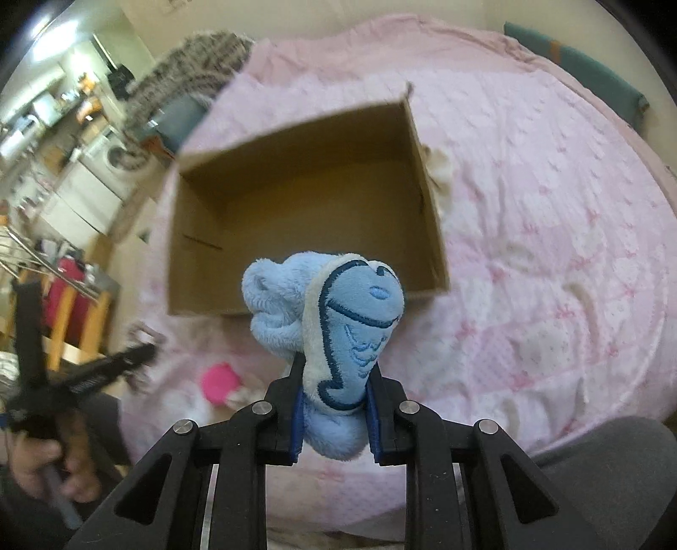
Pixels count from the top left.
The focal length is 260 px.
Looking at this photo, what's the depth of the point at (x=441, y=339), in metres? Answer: 0.234 m, roughly.
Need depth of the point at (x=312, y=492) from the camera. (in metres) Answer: Close to 0.181 m.
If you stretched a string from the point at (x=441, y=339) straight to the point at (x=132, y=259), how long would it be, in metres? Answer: It's about 1.940 m.
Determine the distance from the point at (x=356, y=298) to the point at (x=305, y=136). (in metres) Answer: Roughly 0.223 m in a straight line.
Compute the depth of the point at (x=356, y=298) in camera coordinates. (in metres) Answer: Around 0.092 m.
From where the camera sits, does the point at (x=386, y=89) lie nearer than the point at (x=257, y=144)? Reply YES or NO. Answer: NO
